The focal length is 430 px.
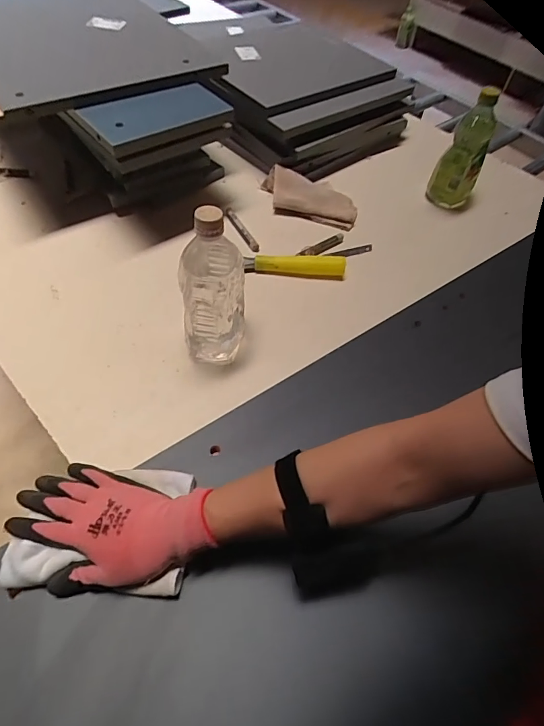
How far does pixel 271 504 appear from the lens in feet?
1.170

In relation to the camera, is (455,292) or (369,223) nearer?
(455,292)

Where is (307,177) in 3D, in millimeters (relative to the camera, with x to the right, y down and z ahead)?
(68, -358, 836)

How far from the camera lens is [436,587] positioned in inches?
16.21

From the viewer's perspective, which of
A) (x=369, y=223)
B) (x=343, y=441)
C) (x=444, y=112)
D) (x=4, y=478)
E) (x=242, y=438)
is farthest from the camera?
(x=444, y=112)

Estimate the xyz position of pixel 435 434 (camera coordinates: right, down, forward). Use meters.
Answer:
(0.122, 0.054, 0.324)

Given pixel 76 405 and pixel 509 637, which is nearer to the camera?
pixel 509 637

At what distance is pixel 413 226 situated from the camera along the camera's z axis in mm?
809

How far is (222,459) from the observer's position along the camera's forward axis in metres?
0.484

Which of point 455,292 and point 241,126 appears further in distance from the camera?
point 241,126

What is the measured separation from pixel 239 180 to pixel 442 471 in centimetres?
71.3

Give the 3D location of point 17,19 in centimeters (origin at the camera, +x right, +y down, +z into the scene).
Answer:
(-47.2, -63.8, 80.5)

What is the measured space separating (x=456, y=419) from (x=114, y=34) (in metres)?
0.895

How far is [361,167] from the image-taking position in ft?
3.035

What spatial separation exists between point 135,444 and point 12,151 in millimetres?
668

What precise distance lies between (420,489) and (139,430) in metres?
0.339

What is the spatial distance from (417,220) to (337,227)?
0.170m

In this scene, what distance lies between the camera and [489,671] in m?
0.383

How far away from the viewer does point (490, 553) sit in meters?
0.415

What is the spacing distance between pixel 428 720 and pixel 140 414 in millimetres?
414

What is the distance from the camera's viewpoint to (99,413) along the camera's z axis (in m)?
0.528

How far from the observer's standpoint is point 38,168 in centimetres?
80.1

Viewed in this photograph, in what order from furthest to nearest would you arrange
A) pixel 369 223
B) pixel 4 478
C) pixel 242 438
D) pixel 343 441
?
pixel 4 478
pixel 369 223
pixel 242 438
pixel 343 441
